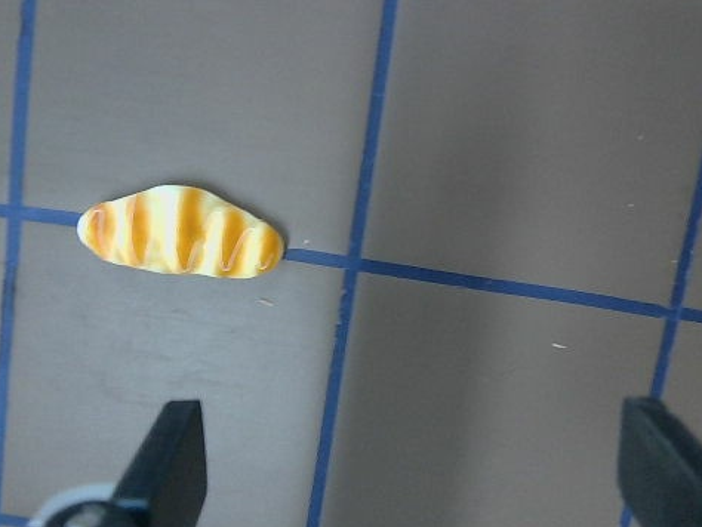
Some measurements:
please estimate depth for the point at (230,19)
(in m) 0.465 m
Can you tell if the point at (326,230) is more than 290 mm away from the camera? yep
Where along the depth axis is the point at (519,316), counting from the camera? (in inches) 20.0 in
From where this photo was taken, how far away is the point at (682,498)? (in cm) 11.7 cm
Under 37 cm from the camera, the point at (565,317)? nope
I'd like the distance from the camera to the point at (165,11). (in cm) 46.4 cm
